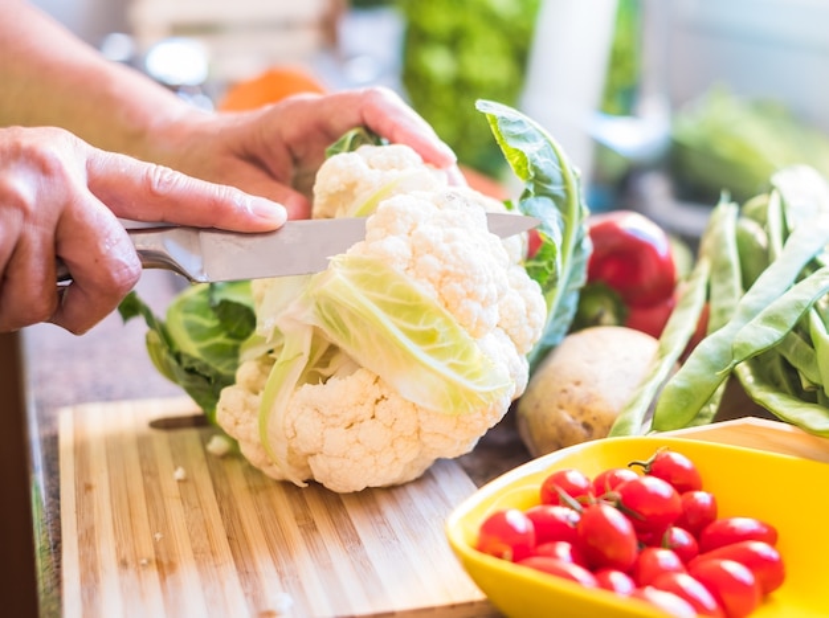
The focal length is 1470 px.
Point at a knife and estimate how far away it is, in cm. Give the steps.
Pixel: (264, 249)
Endpoints: (57, 265), (538, 221)
Size in the image = √((538 − 57)² + (265 − 221)²) = 483 px
Real size ≈ 24.1 cm
Distance = focal length × real size / size in the image = 1470 × 24.1 / 483 = 73.3 cm
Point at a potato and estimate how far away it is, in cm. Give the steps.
Pixel: (583, 387)
Endpoints: (525, 442), (642, 332)
Size in the image = √((642 − 525)² + (442 − 332)²) = 161 px
Real size ≈ 8.8 cm
Distance = focal length × real size / size in the image = 1470 × 8.8 / 161 = 80.3 cm
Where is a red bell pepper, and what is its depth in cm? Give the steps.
Pixel: (628, 273)
Endpoints: (627, 211), (629, 327)
Size in the image = √((629 − 627)² + (327 − 211)²) = 116 px
Real size ≈ 7.2 cm
Distance = focal length × real size / size in the image = 1470 × 7.2 / 116 = 91.2 cm
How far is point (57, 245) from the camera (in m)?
0.701
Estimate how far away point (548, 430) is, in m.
0.800
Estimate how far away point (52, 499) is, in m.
0.790
